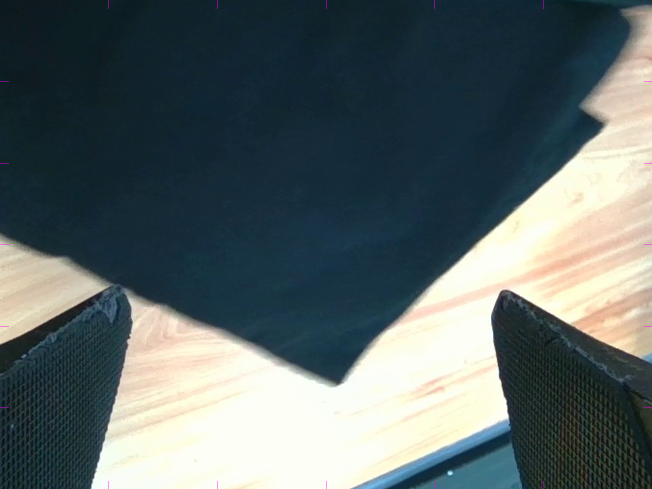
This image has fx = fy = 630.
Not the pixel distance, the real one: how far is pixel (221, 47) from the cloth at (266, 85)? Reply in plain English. My estimate is 24 mm.
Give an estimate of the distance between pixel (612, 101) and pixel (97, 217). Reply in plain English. Just about 289 mm.
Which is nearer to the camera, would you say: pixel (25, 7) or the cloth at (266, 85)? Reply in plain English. That would be pixel (25, 7).
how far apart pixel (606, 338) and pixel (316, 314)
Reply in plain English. Roughly 264 mm in a straight line.
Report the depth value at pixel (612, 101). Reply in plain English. Roughly 361 mm from the viewpoint.
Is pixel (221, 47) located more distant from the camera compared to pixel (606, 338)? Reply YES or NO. NO
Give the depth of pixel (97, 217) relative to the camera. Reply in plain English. Roughly 249 mm.
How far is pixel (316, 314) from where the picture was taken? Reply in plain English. Somewhere near 323 mm.
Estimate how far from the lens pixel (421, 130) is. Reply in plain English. 285 mm from the camera.
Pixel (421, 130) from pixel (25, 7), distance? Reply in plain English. Around 168 mm, point to point.
